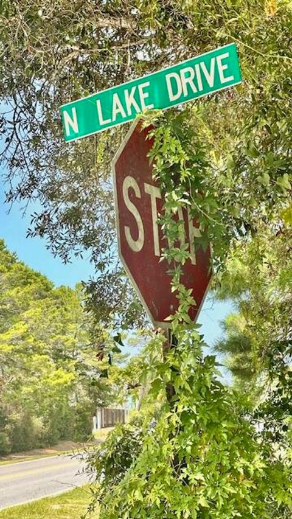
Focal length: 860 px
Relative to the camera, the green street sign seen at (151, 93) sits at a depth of 313.1 cm.
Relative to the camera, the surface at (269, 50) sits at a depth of 364.5 cm.
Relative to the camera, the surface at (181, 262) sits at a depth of 293.7 cm.
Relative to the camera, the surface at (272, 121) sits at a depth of 369.5 cm.
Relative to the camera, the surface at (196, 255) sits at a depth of 307.7 cm.
